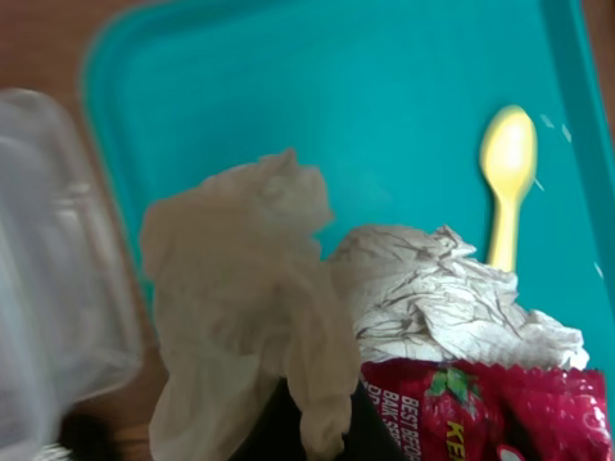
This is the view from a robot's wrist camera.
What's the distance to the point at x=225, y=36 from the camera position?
Roughly 10.2 inches.
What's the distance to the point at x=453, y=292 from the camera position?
Roughly 4.6 inches.
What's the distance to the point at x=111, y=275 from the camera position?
Roughly 10.3 inches.
